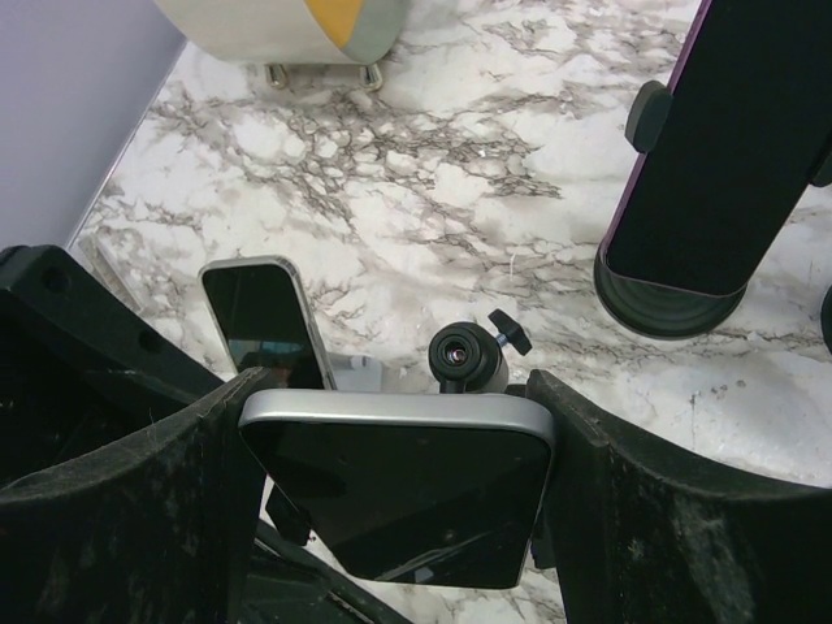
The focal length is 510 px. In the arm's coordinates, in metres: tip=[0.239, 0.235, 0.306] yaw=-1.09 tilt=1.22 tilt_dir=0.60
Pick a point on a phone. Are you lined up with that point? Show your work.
Phone: at (258, 304)
Spot straight below the gripper: (523, 450)
Error right in the image ≈ -0.151 m
Error up in the image ≈ 0.090 m
Image right, in the arm's axes = (cos(yaw), sin(yaw)) = (cos(-1.09), sin(-1.09)) = (0.462, -0.887)
Image up, in the arm's axes = (-sin(yaw), cos(yaw)) = (0.887, 0.462)
Move = error right · image right + error up · image up = -0.151 · (0.462, -0.887) + 0.090 · (0.887, 0.462) = (0.010, 0.176) m
Goal = tip + move = (0.239, 0.235) + (0.010, 0.176) = (0.249, 0.411) m
Distance to move = √(0.010² + 0.176²) = 0.176 m
Lined up (within 0.02 m)? 0.176 ≥ 0.02, so no
